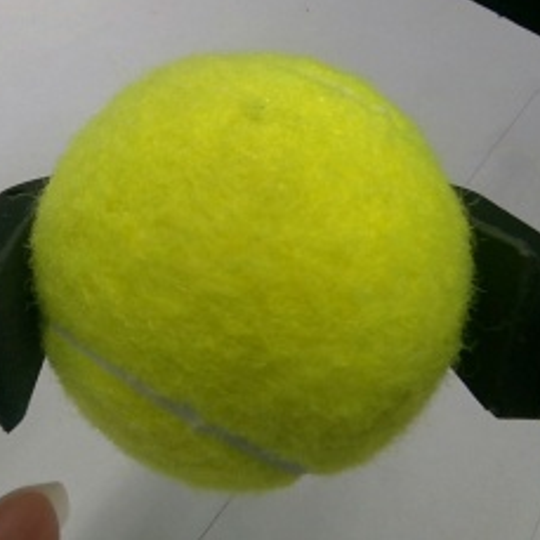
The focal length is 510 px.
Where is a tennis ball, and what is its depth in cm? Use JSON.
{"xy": [251, 239], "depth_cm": 6.6}
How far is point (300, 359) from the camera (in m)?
0.066
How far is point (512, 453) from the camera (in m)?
0.203
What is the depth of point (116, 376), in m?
0.074
